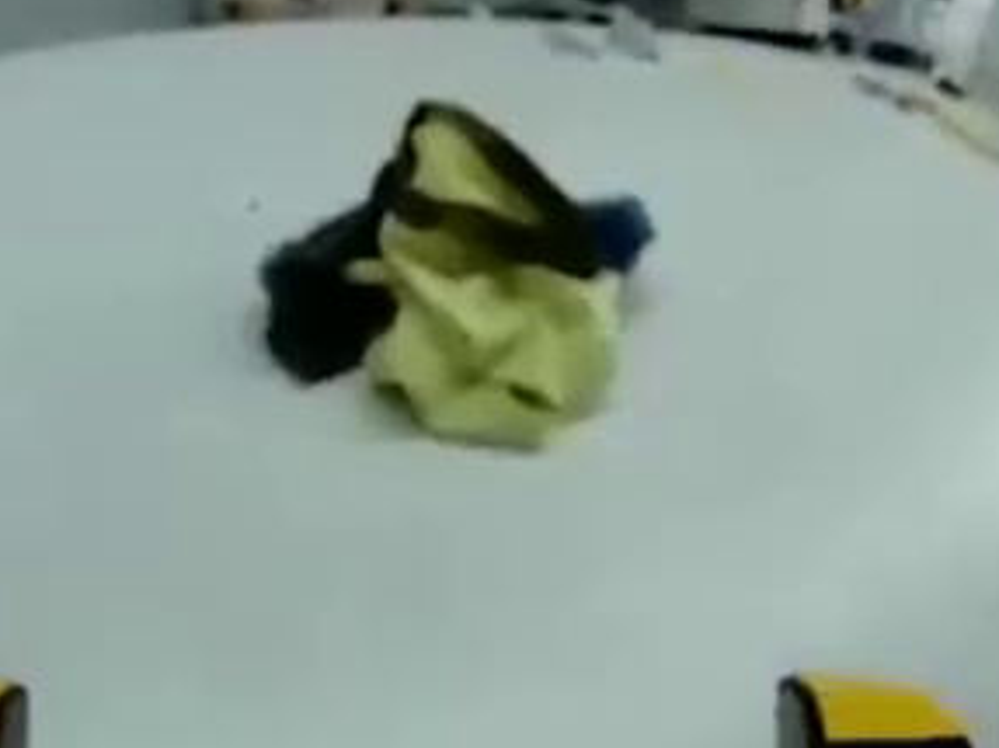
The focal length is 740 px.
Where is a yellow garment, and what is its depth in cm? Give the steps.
Location: (496, 346)
Edge pixels: (390, 209), (589, 408)
Size in the image = √((589 − 390)² + (408 − 209)²) = 281 px
Real size ≈ 14.0 cm
Distance from the camera = focal length × real size / size in the image = 740 × 14.0 / 281 = 36.9 cm
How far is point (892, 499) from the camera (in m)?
0.327
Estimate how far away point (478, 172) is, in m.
0.371
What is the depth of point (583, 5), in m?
2.151
